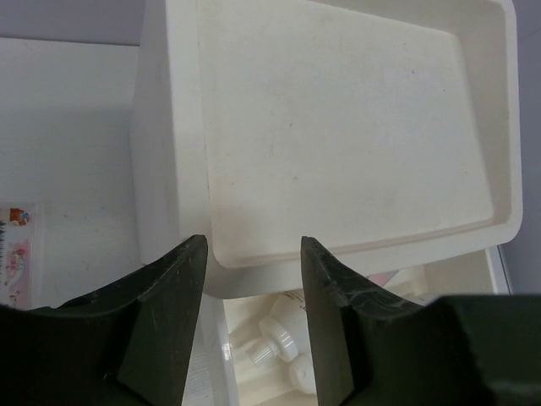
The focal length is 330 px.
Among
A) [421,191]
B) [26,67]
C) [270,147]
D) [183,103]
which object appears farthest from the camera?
[26,67]

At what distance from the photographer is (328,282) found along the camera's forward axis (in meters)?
0.09

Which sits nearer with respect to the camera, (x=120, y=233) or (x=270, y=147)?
(x=270, y=147)

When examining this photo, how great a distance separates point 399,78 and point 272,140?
0.12m

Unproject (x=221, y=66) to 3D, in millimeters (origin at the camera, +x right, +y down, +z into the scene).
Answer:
(-23, -77, 181)

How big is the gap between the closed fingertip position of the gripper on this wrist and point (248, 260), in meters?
0.03

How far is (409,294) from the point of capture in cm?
32.5

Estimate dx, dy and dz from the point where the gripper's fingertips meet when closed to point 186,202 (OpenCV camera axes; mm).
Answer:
(-30, -18, 0)

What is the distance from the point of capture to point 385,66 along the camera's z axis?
23.6 cm

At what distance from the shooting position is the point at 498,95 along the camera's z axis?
0.26 m

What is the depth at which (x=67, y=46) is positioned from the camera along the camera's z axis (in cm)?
37.4

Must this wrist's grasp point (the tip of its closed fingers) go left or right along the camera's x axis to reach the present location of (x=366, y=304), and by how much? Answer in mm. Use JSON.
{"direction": "right", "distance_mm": 28}

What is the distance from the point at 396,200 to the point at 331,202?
0.174ft

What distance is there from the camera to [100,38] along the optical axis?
0.38m

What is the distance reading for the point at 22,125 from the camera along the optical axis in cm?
34.5

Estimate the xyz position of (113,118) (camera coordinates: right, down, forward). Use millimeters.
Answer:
(-175, -102, 384)

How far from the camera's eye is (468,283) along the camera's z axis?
11.88 inches

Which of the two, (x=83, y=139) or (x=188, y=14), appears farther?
(x=83, y=139)

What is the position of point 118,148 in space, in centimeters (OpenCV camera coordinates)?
(-16.8, -6.7, 38.2)

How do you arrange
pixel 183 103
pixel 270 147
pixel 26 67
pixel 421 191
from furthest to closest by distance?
pixel 26 67
pixel 421 191
pixel 270 147
pixel 183 103

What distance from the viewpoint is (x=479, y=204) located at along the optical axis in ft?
0.84

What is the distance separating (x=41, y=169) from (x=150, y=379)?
34.7 cm

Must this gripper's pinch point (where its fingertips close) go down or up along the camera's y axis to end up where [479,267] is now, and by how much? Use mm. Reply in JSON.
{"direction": "down", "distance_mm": 38}

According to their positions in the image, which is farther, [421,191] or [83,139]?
[83,139]

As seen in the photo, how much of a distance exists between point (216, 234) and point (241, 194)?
2.6 cm

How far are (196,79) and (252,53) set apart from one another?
50mm

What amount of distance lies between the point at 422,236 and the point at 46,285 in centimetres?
35.2
